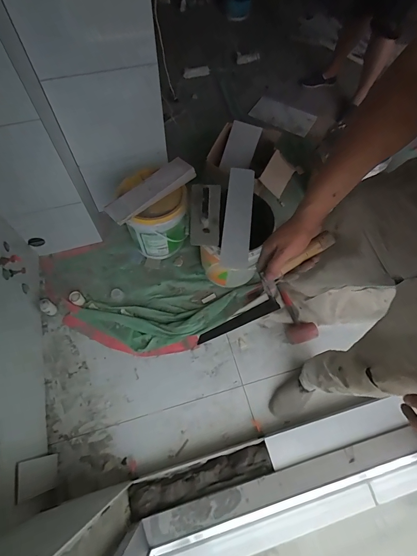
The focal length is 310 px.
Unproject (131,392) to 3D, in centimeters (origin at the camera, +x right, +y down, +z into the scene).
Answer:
(-32.0, 47.0, 131.0)

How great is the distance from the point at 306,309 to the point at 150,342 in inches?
28.12

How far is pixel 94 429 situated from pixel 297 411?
0.795 m

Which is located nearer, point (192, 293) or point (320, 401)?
point (320, 401)

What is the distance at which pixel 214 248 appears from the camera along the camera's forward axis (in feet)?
3.812

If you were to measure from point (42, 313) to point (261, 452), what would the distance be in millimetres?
1078

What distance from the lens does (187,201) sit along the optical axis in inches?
53.97

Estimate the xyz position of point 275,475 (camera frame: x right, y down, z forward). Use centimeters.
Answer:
(22.6, 67.0, 111.0)

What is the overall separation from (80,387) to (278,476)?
82.3 cm

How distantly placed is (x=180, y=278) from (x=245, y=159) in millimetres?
773

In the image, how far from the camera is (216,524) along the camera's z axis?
1048 millimetres

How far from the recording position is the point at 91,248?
5.164 ft

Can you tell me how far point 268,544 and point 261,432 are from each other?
320 millimetres

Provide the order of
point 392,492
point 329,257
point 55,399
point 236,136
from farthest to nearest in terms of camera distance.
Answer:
point 236,136 → point 55,399 → point 392,492 → point 329,257

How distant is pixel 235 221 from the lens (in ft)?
4.252

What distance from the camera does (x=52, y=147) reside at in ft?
3.425

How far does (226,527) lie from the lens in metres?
1.045

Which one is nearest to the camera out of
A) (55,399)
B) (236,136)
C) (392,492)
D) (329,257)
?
(329,257)

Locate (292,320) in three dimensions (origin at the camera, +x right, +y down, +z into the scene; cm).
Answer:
(38.1, 18.9, 143.6)

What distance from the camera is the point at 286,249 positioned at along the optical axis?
22.22 inches

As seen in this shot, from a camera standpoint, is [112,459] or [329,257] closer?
[329,257]

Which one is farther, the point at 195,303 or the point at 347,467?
the point at 195,303

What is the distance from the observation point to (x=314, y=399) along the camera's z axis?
1280 millimetres
